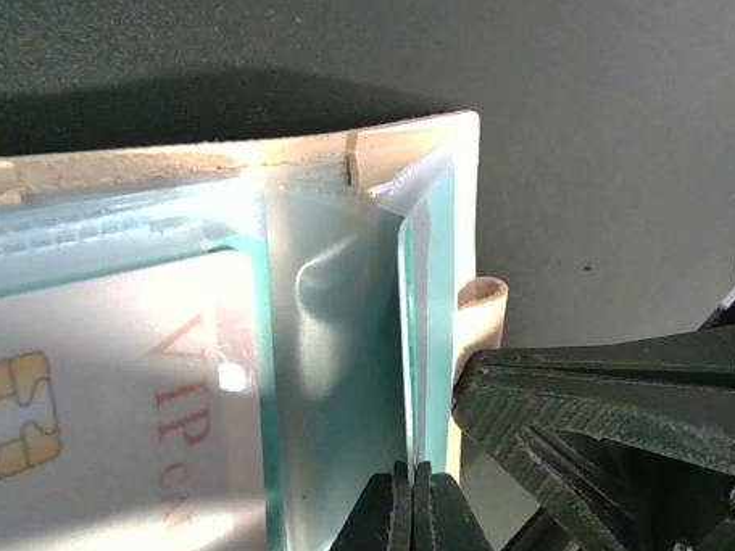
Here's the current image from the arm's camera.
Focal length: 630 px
Between the surface at x=540, y=94 and the surface at x=597, y=527, which is at greater depth? Use a full sentence. In terms of distance to the camera, between the surface at x=540, y=94 and the surface at x=597, y=527 the larger belongs to the surface at x=540, y=94.
How far is the surface at x=714, y=60 away from the surface at x=590, y=497? Use a full sentence. Going straight from the surface at x=714, y=60 to the surface at x=590, y=497 covers 10.3 inches.
Which is the more distant of the surface at x=326, y=498 and the surface at x=581, y=256? Use a full sentence. Between the surface at x=326, y=498 and the surface at x=581, y=256, the more distant from the lens is the surface at x=581, y=256.
Estimate the distance between the camera and the surface at x=18, y=432. Use a full sentence. The surface at x=18, y=432 lies at roughly 2.5 inches from the camera.
Identify whichever of the surface at x=714, y=60 and the surface at x=590, y=497 lies farther from the camera. Use a full sentence. Checking the surface at x=714, y=60 against the surface at x=590, y=497, the farther from the camera turns out to be the surface at x=714, y=60.
how far is it the surface at x=581, y=256 to the surface at x=326, y=498
Use a full sentence. distance from the surface at x=581, y=256 to the surface at x=326, y=498 is roughly 5.6 inches
